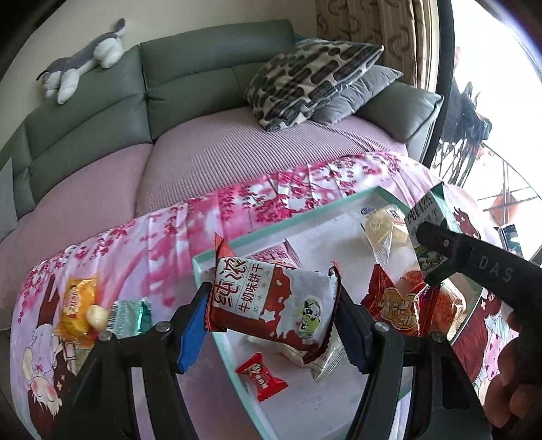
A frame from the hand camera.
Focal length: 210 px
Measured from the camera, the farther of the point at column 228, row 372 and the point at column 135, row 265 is the point at column 135, row 265.
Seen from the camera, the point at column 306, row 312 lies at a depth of 87 millimeters.
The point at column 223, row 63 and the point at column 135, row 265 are 925 millimeters apart.
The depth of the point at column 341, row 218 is 286 millimeters.
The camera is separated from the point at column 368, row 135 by 510 millimeters.
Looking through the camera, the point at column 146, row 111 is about 676 millimeters away.
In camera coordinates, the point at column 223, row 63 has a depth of 692 millimeters.
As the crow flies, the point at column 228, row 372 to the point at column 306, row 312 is 107 millimeters.
